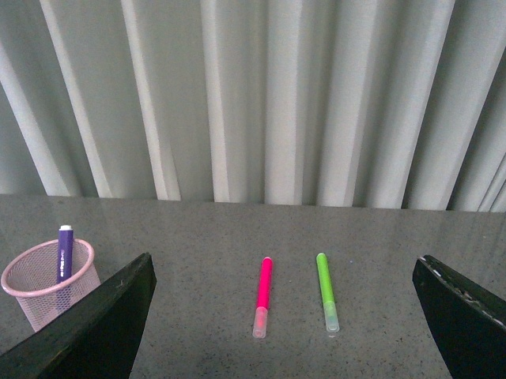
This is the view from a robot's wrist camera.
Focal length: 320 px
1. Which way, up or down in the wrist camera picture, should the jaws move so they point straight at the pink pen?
down
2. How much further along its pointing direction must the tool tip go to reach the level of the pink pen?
9.3 inches
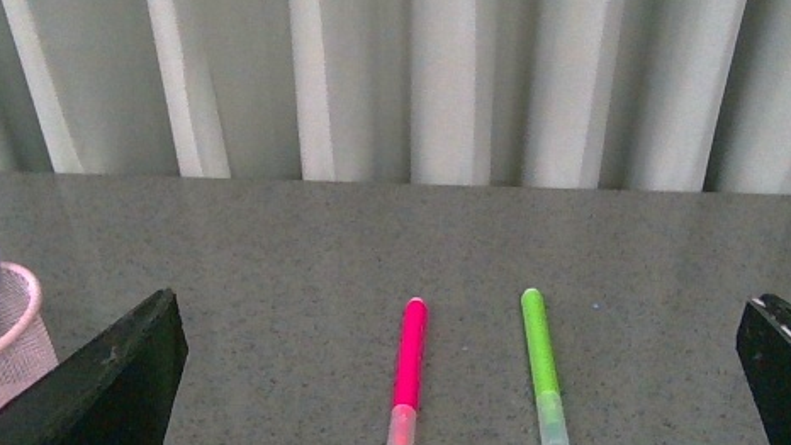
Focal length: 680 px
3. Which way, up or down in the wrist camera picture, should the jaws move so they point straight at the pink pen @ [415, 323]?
down
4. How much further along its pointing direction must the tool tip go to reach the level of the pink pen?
10.7 inches
